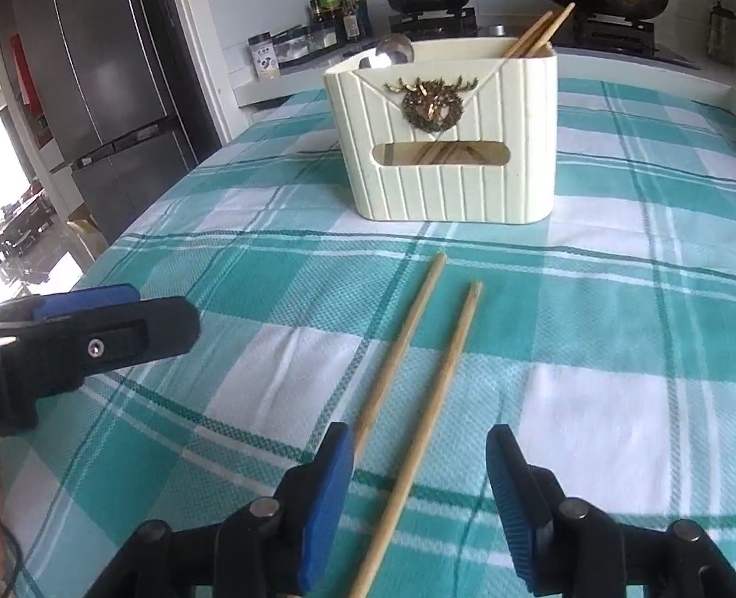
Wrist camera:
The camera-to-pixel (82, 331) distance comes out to 87 mm.
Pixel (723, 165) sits 287 mm from the camera.
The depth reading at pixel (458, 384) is 188 mm.
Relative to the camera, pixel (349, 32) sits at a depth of 1008 mm.
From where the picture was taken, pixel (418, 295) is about 235 mm away.
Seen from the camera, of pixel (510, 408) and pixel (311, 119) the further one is pixel (311, 119).
